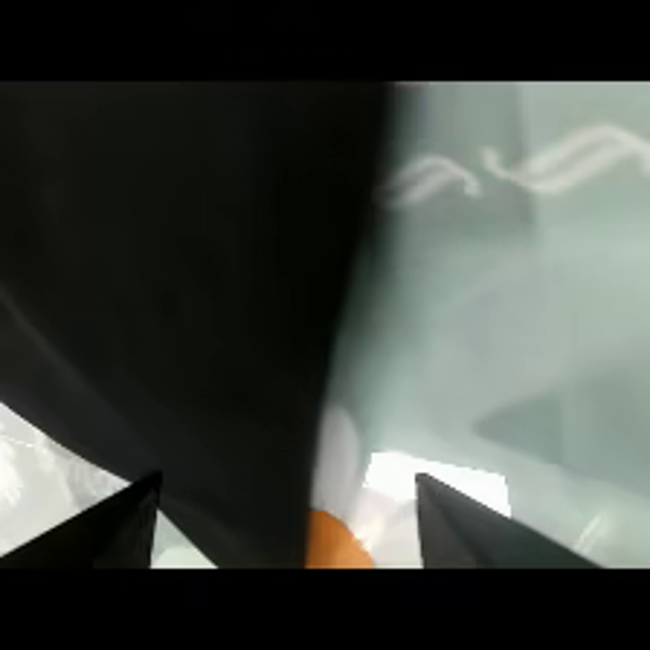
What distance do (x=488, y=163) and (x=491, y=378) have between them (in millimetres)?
51

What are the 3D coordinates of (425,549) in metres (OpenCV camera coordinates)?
(0.040, 0.053, 0.187)

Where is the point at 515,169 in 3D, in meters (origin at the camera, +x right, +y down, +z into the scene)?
(0.047, -0.039, 0.136)

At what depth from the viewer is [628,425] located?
0.457 ft

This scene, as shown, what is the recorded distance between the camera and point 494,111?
0.441 feet

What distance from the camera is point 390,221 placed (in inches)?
6.44

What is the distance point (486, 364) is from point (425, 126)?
57mm

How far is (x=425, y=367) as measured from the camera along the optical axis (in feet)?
0.570

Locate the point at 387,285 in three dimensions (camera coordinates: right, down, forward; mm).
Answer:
(27, -20, 172)

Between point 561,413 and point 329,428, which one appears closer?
point 561,413

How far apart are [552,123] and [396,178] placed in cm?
3.9

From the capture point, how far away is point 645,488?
0.142 meters

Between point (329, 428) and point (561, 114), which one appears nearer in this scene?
point (561, 114)

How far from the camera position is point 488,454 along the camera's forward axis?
17.0cm

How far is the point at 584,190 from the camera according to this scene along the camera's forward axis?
5.02 inches

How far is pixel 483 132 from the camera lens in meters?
0.138

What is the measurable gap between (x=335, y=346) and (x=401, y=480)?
0.044 metres

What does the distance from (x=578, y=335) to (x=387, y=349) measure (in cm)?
5.3

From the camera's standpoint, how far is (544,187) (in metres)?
0.133
